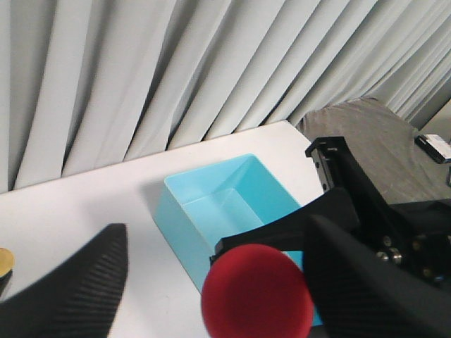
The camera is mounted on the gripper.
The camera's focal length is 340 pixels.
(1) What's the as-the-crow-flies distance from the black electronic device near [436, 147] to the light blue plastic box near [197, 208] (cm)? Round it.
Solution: 118
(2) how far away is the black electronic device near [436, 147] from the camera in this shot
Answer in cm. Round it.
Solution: 142
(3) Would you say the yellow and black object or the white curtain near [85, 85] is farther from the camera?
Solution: white curtain
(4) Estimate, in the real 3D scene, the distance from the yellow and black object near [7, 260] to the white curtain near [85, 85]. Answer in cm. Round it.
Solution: 25
